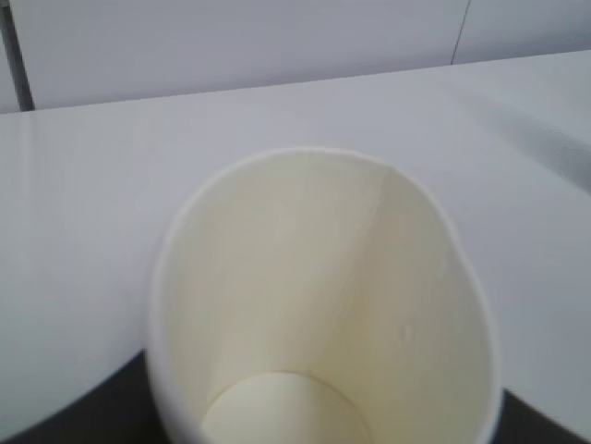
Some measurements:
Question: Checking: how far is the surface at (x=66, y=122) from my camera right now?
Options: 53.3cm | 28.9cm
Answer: 28.9cm

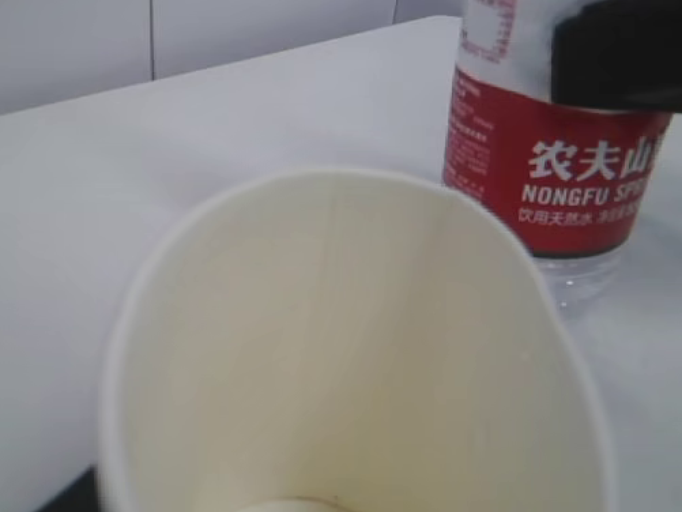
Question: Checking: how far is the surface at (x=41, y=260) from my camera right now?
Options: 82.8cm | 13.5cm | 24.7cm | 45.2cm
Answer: 24.7cm

